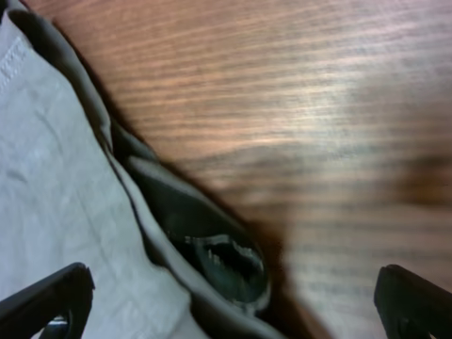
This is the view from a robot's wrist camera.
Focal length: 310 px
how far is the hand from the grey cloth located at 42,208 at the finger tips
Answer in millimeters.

173

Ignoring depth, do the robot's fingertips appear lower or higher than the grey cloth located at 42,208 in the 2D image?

lower

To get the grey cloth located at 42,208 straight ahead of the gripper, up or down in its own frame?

down

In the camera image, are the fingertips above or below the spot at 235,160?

below

